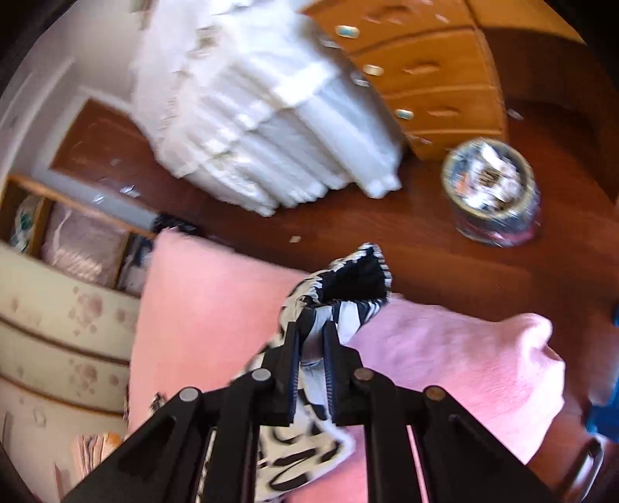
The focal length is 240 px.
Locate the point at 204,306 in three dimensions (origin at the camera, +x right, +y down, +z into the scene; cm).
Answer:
(-23.5, 9.2, 48.3)

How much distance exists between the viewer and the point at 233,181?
1.01m

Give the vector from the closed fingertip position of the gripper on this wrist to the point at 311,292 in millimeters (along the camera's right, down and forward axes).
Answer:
(0, -20, 8)

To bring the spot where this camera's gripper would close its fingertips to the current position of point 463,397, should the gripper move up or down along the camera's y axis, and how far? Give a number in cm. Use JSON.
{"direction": "down", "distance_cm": 7.3}

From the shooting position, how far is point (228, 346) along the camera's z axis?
14.90 inches

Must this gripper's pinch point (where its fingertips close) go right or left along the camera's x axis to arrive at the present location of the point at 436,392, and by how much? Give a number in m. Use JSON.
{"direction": "right", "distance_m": 0.042}

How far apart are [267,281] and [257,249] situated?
941 millimetres

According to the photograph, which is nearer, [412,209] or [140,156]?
[412,209]

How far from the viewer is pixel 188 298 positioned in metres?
0.56

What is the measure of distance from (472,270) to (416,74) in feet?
1.70

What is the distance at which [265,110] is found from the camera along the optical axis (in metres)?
0.56

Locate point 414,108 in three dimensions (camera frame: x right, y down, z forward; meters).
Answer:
(0.270, -0.403, 0.469)

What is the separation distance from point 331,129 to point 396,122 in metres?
0.31

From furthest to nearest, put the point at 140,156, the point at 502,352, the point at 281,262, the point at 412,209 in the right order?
1. the point at 140,156
2. the point at 281,262
3. the point at 412,209
4. the point at 502,352

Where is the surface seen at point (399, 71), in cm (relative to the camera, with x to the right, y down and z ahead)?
(20.0, -43.4, 36.8)

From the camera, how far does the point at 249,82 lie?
46.4cm

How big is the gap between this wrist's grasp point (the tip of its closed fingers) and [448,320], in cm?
14.4

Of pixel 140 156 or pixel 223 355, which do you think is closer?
pixel 223 355

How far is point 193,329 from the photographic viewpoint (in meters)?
0.50

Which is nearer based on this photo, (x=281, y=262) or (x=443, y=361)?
(x=443, y=361)

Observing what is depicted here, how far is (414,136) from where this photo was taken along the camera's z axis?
0.58 meters

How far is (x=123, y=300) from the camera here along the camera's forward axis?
162.8 centimetres

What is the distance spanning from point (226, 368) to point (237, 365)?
0.124 ft

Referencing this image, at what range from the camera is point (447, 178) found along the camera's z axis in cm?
46.4

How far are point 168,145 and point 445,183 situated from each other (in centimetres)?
132.6

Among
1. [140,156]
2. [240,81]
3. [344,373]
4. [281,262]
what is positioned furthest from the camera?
[140,156]

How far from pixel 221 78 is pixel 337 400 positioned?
0.74m
